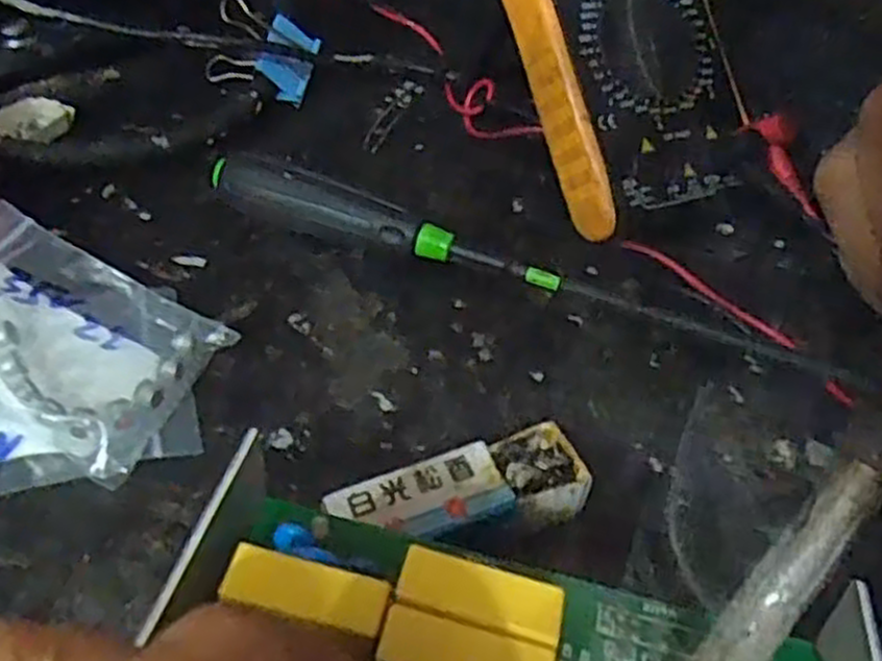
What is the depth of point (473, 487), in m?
0.208
